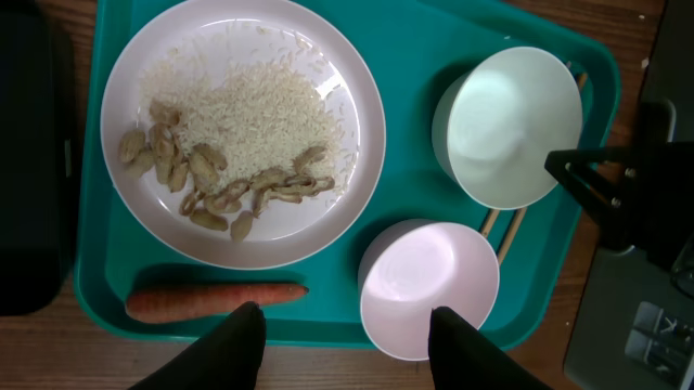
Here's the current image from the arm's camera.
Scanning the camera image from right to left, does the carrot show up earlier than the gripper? no
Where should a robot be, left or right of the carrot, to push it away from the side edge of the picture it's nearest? left
